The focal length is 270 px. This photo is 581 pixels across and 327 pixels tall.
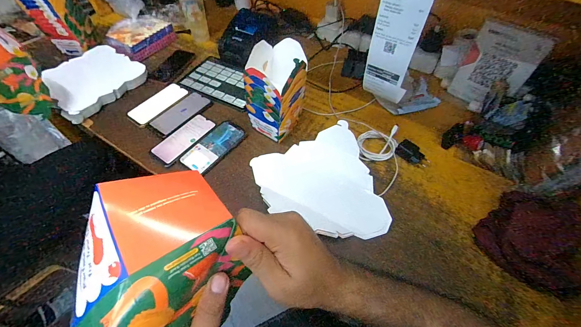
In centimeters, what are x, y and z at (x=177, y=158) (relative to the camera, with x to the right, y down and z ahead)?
(-26.7, -1.2, 63.1)

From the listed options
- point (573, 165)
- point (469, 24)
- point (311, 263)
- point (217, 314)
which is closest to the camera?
point (217, 314)

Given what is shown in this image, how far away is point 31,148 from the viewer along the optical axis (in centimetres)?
134.7

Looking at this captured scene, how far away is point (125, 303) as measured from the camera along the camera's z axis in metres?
0.194

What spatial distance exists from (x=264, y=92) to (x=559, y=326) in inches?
25.04

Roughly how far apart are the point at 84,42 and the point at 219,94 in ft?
1.603

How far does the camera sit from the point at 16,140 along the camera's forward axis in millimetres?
1305

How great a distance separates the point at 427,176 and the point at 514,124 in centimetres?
20.0

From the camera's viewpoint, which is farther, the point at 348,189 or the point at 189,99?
the point at 189,99

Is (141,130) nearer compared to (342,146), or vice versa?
(342,146)

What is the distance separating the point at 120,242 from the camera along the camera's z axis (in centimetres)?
20.8

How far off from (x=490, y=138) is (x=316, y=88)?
0.454 metres

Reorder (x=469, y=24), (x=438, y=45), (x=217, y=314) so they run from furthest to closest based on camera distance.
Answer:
1. (x=438, y=45)
2. (x=469, y=24)
3. (x=217, y=314)

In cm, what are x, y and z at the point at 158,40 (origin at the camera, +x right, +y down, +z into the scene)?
(-43.6, -40.6, 88.4)

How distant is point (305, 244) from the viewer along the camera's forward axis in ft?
0.857

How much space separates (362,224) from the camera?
0.538 meters

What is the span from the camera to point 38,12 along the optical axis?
754mm

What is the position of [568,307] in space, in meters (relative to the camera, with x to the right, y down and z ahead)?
(0.452, 0.233, 0.435)

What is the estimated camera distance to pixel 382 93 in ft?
1.884

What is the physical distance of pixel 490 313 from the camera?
448mm

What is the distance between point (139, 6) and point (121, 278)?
0.957 metres

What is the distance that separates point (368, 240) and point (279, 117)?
0.311 meters

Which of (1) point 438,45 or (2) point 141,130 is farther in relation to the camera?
(1) point 438,45
